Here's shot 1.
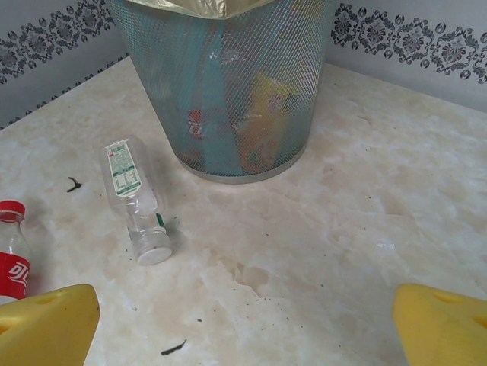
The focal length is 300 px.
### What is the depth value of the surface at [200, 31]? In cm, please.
Somewhere near 23.1 cm.

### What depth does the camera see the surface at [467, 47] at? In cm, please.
About 43.4 cm.

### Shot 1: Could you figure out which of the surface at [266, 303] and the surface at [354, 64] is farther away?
The surface at [354, 64] lies farther out.

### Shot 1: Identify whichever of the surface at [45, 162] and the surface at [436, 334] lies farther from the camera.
The surface at [45, 162] is more distant.

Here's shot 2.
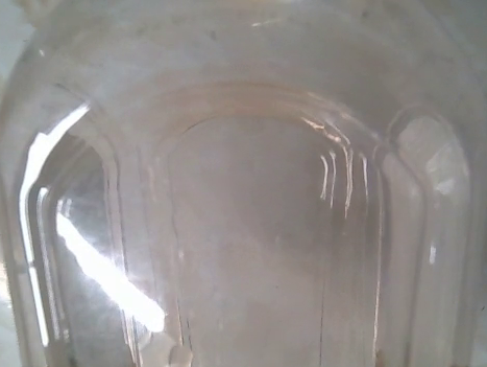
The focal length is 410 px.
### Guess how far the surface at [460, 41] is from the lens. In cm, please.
19.9 cm.

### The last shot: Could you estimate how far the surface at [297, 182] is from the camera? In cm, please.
Maybe 19.6 cm.

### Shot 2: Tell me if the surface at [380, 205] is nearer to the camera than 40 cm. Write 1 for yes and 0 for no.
1

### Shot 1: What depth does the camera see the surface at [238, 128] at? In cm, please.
32.5 cm, roughly.

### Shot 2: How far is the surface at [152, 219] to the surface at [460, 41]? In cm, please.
It's about 17.1 cm.

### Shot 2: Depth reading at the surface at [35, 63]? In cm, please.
I'd say 21.0 cm.

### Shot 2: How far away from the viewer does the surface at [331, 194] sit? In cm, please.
Approximately 19.6 cm.

